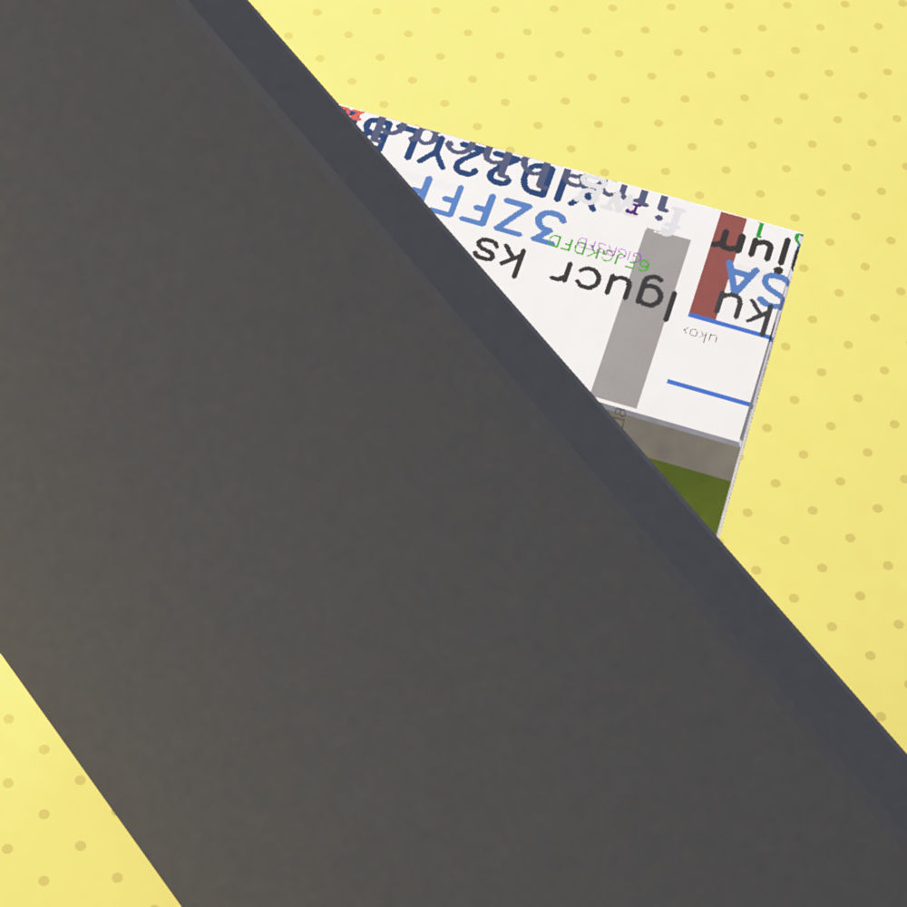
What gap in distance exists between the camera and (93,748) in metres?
0.626

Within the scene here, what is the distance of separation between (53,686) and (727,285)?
0.571 ft

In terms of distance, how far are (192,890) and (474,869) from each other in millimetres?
188

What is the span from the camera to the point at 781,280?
623 mm

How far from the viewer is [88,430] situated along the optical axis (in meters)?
0.500

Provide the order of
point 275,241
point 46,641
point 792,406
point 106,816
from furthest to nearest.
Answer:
point 792,406
point 106,816
point 46,641
point 275,241

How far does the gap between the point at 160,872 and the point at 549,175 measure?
0.588 ft

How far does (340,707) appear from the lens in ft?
1.491

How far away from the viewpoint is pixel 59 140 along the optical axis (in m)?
0.432

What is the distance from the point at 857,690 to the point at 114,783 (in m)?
0.262

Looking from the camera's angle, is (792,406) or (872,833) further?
(792,406)

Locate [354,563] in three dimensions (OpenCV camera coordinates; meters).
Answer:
(-0.015, 0.016, 0.413)

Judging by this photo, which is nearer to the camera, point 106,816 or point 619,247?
point 619,247

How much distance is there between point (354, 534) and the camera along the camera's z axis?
40.7 centimetres

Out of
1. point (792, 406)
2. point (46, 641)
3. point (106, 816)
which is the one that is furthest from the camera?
point (792, 406)

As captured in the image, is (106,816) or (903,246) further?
(903,246)

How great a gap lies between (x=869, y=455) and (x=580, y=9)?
0.626 ft

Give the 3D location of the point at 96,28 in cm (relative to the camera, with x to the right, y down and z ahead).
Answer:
(-5.0, -5.9, 39.4)

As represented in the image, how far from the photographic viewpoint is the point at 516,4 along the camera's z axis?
935mm

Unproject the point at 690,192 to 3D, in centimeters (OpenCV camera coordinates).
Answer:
(7.5, -8.3, 89.8)

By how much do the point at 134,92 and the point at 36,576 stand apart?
0.215 m

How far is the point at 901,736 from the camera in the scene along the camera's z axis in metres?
0.799

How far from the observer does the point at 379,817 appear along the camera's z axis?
0.466 metres
